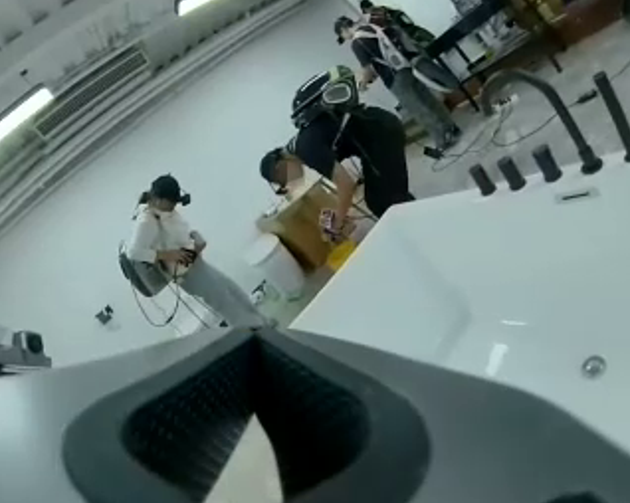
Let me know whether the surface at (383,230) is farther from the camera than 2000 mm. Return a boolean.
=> False
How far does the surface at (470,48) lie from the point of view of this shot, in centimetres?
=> Approximately 257.9 cm.
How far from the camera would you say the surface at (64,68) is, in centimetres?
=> Close to 151.5 cm.
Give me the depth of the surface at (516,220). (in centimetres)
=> Estimated at 73.6 cm.
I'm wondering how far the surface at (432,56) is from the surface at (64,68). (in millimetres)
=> Just about 3235 mm.
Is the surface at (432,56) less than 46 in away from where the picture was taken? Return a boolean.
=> False
